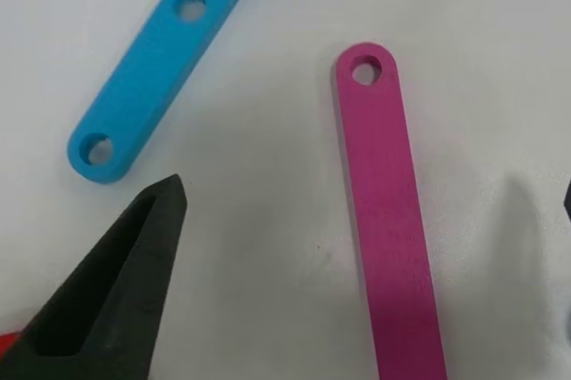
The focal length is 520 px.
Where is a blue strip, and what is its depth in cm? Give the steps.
Position in the image: (125, 113)
Edges: (142, 26), (197, 61)
Span in the image = sqrt((197 - 142)^2 + (61 - 26)^2) = 65 px
Actual span ≈ 2.0 cm
Depth = focal length * actual span / span in the image = 520 * 2.0 / 65 = 16.0 cm
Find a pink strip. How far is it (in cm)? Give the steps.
Position in the image: (388, 218)
Edges: (363, 272), (427, 262)
Span in the image = sqrt((427 - 363)^2 + (272 - 262)^2) = 65 px
Actual span ≈ 1.8 cm
Depth = focal length * actual span / span in the image = 520 * 1.8 / 65 = 14.4 cm
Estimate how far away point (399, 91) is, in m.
0.153
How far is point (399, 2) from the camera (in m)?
0.163
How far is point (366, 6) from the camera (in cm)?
16.4
